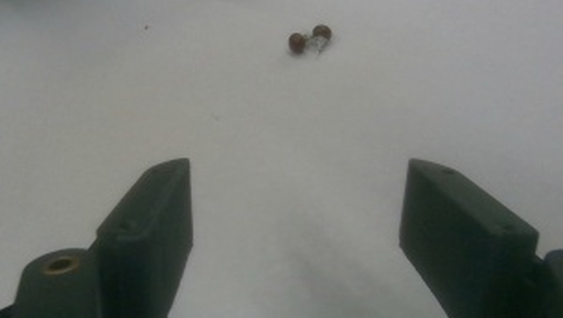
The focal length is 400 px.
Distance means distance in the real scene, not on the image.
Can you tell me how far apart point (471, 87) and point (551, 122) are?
0.126 ft

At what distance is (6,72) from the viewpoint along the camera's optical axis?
11.01 inches

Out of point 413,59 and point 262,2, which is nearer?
point 413,59

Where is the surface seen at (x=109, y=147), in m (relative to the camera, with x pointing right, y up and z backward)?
(-0.096, 0.006, -0.219)

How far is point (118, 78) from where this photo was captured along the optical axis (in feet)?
0.84

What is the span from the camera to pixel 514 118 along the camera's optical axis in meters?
0.19

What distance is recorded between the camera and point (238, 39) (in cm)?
26.0

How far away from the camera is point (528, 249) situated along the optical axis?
6.9cm

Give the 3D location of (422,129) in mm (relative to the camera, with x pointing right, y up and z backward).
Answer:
(68, 14, -196)

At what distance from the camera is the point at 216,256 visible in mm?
171

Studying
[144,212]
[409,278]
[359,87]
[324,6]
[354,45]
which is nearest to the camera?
[144,212]

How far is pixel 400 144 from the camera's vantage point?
0.19 m

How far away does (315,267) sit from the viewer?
16.3 cm

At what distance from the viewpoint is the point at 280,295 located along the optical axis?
0.16 metres

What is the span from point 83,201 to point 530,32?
0.842ft

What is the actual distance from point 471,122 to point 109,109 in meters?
0.20

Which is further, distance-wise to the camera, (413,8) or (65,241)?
(413,8)

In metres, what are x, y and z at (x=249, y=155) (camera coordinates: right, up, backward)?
(-0.016, 0.002, -0.202)

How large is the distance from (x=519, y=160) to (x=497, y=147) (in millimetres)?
10

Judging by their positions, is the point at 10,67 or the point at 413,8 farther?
the point at 10,67

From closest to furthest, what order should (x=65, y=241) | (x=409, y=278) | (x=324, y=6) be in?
(x=409, y=278), (x=65, y=241), (x=324, y=6)

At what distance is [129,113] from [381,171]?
0.486 ft

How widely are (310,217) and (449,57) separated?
0.403ft
